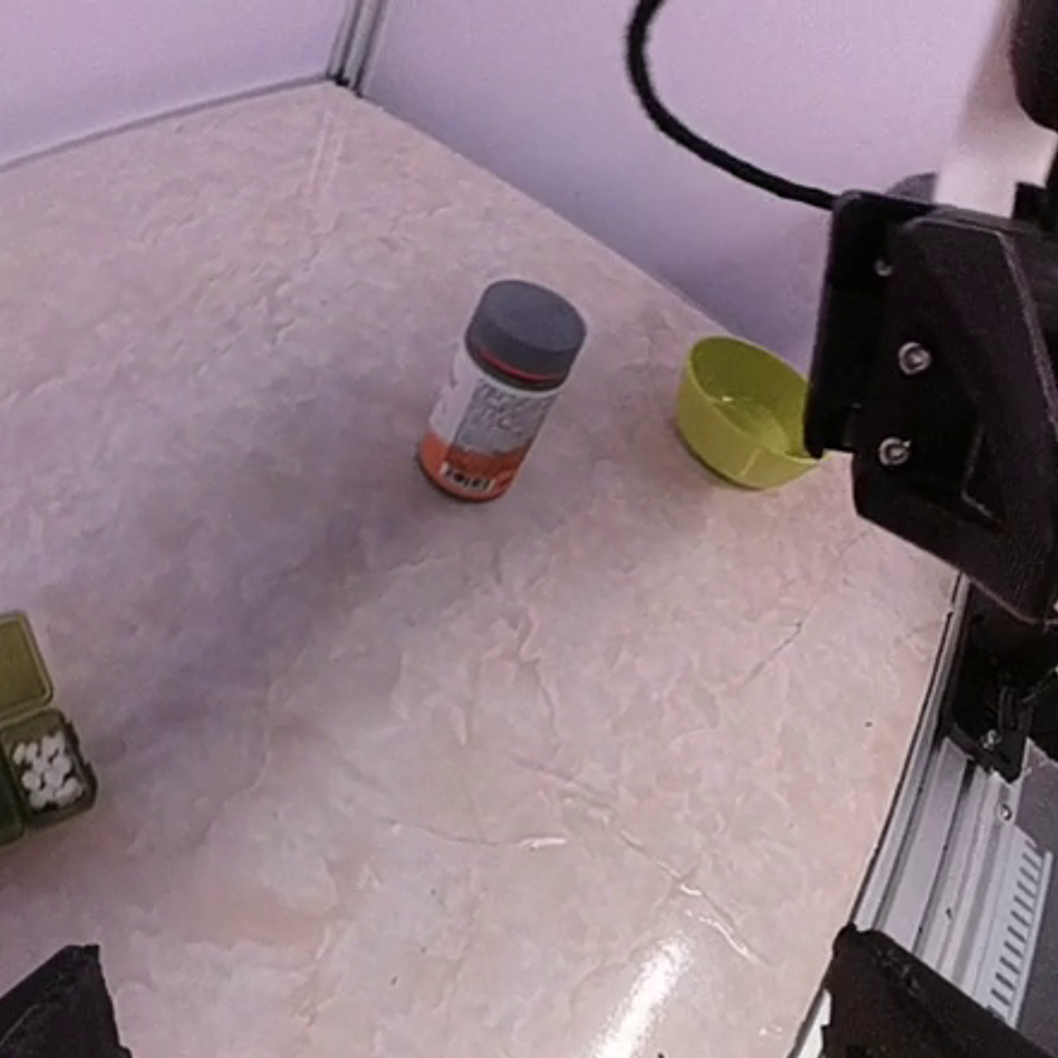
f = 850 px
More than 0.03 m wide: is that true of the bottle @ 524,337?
yep
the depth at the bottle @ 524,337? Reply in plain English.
The depth is 0.358 m.
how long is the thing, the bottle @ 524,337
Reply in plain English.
I'd put the bottle @ 524,337 at 0.112 m.
